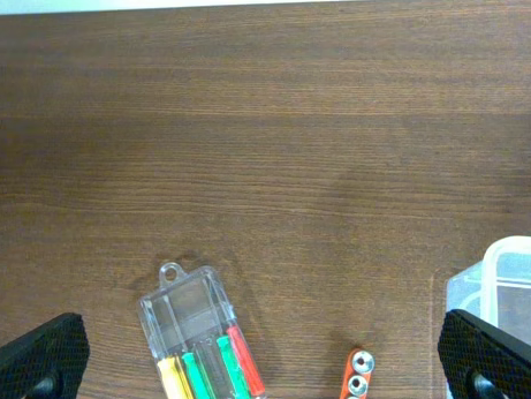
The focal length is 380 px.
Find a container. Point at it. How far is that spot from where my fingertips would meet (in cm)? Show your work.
Where the fingertips would meet: pixel (262, 332), depth ≈ 9.5 cm
Container: pixel (207, 367), depth ≈ 29.8 cm
Forward = object depth − fingertip depth = 29.8 − 9.5 = 20.3 cm
Right of the fingertips ≈ -4.5 cm
Down from the fingertips ≈ 10.0 cm
Total distance = √(forward² + right² + down²) = √(20.3² + (-4.5)² + 10.0²) = 23.1 cm
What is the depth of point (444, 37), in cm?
38.9
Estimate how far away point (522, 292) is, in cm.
30.0
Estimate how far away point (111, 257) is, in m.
0.344
